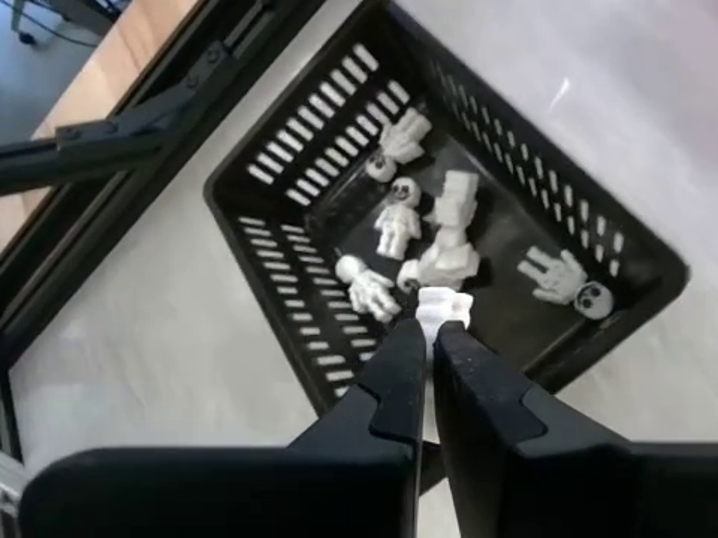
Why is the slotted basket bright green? The slotted basket isn't green; it's black.
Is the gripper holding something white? Yes, a small white object.
farther from camera: the spot at pixel x=83, y=317 or the white skeleton trinket at x=442, y=307? the spot at pixel x=83, y=317
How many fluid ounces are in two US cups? Two US cups hold 16 US fluid ounces.
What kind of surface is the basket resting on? It is resting on a pale, whitish, slightly shiny surface.
How far apart are the white skeleton trinket at x=442, y=307 and the spot at pixel x=479, y=365 in real space, point to point (cm)? No need to be exact. about 3 cm
